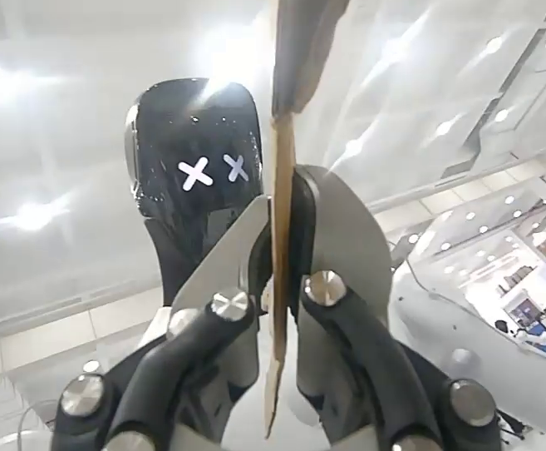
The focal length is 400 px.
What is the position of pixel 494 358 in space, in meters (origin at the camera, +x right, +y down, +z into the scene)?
(0.279, 0.163, 0.503)

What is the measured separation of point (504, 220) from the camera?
6482 mm

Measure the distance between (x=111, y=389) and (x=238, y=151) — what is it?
1.297 feet

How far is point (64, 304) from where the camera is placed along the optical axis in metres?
5.192

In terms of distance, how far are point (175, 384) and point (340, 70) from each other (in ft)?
14.206

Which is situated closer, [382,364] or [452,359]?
[382,364]

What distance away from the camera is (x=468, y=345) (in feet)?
1.675

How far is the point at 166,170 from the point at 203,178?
4.1cm

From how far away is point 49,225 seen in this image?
4.352m

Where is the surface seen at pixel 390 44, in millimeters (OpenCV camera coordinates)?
(1271, -1879, 3979)

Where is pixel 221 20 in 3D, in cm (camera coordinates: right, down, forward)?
(-40.7, -182.7, 338.7)

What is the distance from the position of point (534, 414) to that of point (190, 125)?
21.02 inches

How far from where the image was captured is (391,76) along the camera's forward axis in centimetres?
434.2

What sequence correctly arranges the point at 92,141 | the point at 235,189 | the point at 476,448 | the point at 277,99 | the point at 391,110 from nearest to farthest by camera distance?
1. the point at 476,448
2. the point at 277,99
3. the point at 235,189
4. the point at 92,141
5. the point at 391,110

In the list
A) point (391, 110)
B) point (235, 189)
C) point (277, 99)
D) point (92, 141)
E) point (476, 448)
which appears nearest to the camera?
point (476, 448)

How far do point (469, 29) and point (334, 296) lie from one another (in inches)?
202.14

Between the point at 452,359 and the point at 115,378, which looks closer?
the point at 115,378

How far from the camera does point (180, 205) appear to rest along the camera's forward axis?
0.435 m

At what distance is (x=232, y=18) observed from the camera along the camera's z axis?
3399 mm

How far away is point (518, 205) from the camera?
6372 mm

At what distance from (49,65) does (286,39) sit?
3929 mm

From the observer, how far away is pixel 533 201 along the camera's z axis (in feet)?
20.811
